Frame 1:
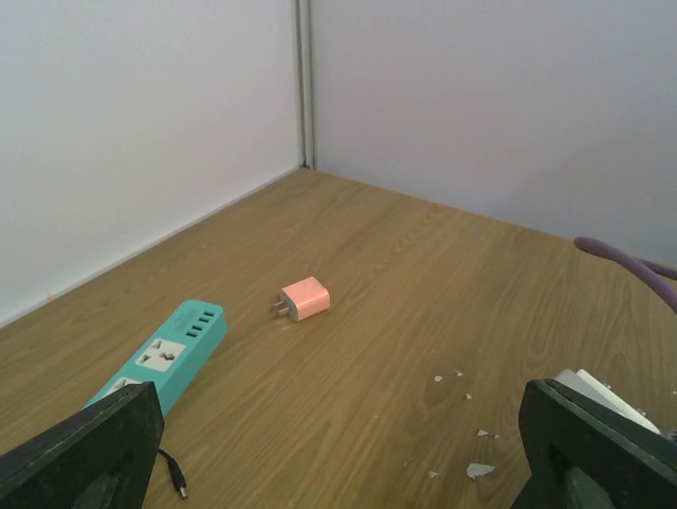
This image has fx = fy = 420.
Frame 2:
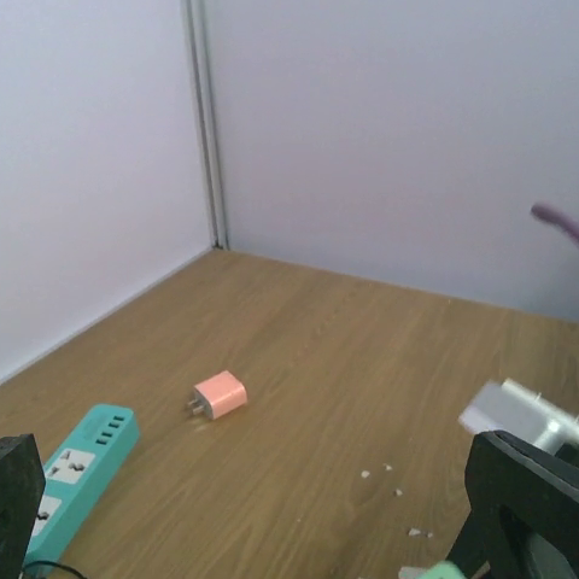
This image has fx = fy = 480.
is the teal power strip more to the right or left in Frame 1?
left
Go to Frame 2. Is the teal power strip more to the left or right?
left
